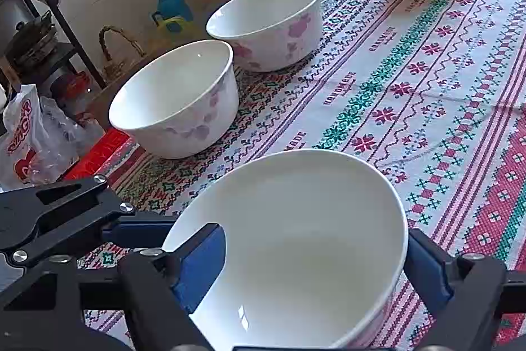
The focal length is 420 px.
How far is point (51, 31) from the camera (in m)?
1.286
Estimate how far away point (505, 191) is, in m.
0.210
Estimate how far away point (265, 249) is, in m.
0.172
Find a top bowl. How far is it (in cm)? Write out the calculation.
Pixel: (279, 34)
Edge pixels: (228, 42), (321, 9)
Size in pixels = √((321 − 228)² + (42 − 9)²) = 99 px
Actual size ≈ 8.1 cm
Depth = focal length × actual size / size in pixels = 420 × 8.1 / 99 = 34.4 cm
